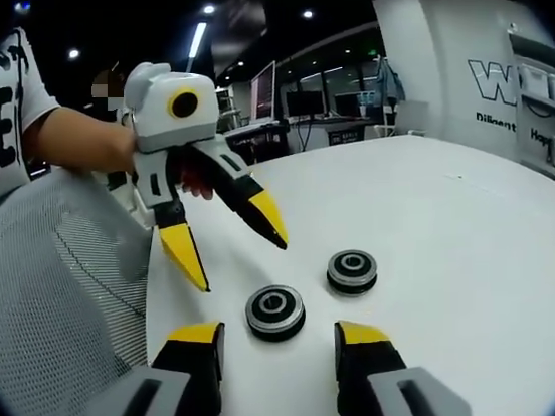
Query: How do pixel [188, 123] and pixel [177, 57] compare, which is closer to the camera? Tell me briefly.
Result: Pixel [188, 123], by the look of it.
Query: For this image, determine the depth of pixel [426, 113]. Round it. Answer in a sentence.
Result: The camera is 72 inches from pixel [426, 113].
Query: depth check: pixel [317, 58] vs pixel [348, 364], which is farther
Answer in a sentence.
Result: That would be pixel [317, 58].
Query: From the camera, how far is pixel [299, 290]? Round it. Answer in a sentence.
Result: Its depth is about 7 inches.
Query: How far is pixel [145, 251] from me, looking through this camera? Round it. Answer in a sentence.
Result: It's 11 inches away.
